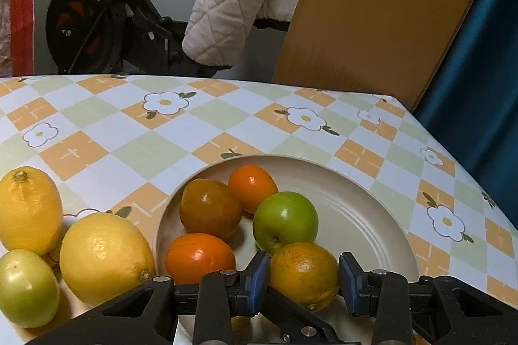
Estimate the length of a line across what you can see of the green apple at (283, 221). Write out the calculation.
Actual size ≈ 4.5 cm
Edge pixels: (253, 231), (316, 211)
Size in pixels = √((316 - 253)² + (231 - 211)²) = 66 px
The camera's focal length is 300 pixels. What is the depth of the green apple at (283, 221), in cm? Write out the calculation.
Depth = focal length × actual size / size in pixels = 300 × 4.5 / 66 = 20.5 cm
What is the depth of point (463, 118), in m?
0.555
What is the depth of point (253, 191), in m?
0.222
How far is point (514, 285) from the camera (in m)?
0.281
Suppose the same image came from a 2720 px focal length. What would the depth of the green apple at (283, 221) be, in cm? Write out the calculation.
Depth = focal length × actual size / size in pixels = 2720 × 4.5 / 66 = 185.5 cm
